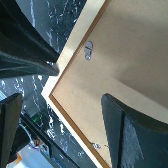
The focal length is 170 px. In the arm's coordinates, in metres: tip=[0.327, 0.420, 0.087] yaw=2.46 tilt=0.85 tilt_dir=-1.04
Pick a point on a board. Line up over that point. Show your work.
Board: pixel (157, 40)
Going straight down, the gripper lands at: (98, 73)
Error right in the picture ≈ 0.047 m
Error up in the picture ≈ 0.051 m
Picture right, in the arm's axes = (cos(yaw), sin(yaw)) = (cos(2.46), sin(2.46)) = (-0.777, 0.630)
Picture up, in the arm's axes = (-sin(yaw), cos(yaw)) = (-0.630, -0.777)
Move = error right · picture right + error up · picture up = 0.047 · (-0.777, 0.630) + 0.051 · (-0.630, -0.777) = (-0.069, -0.010) m
Target = tip + move = (0.327, 0.420) + (-0.069, -0.010) = (0.258, 0.410) m
Length of the move = √((-0.069)² + (-0.010)²) = 0.070 m
Lined up already (within 0.02 m)? 0.070 ≥ 0.02, so no
